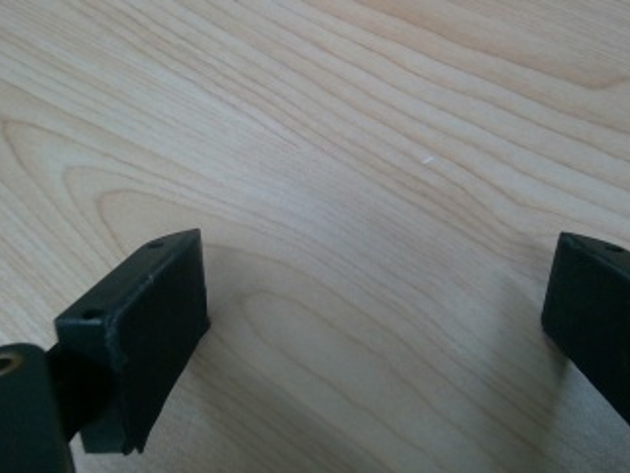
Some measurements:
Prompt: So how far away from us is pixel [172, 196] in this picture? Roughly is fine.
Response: 5 in

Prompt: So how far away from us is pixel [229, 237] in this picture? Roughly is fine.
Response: 4 in

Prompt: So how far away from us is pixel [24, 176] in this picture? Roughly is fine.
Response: 5 in

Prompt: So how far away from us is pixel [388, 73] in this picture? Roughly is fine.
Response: 5 in

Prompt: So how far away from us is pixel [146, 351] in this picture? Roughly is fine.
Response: 3 in

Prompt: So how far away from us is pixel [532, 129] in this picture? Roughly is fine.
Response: 5 in

